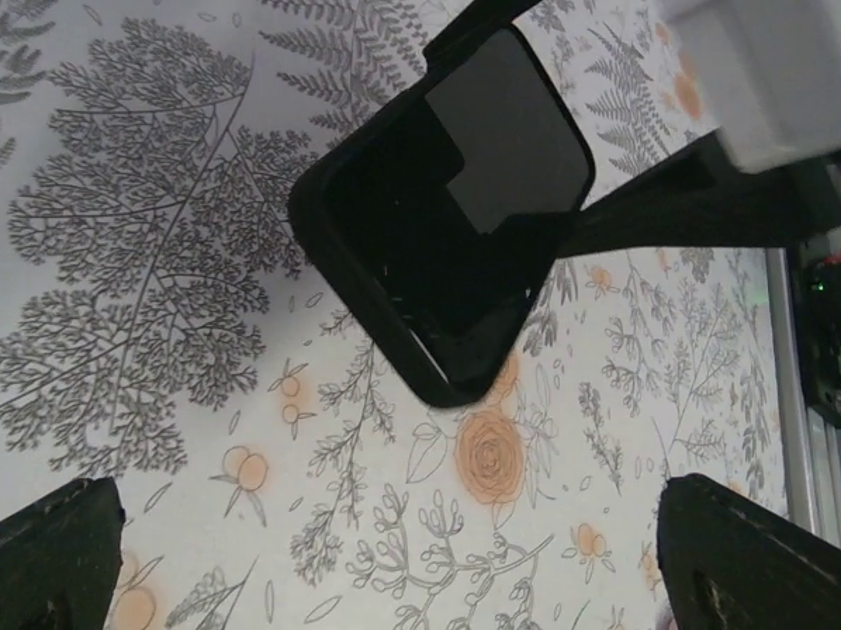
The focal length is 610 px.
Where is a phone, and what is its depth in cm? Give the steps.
Pixel: (433, 207)
Edges: (384, 107), (535, 301)
Apparent size = sqrt((535 - 384)^2 + (301 - 107)^2) = 246 px
Physical size: about 7.5 cm
Depth = focal length * physical size / apparent size = 610 * 7.5 / 246 = 18.6 cm
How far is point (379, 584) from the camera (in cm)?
20.0
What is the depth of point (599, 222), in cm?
20.8
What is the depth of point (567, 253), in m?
0.216
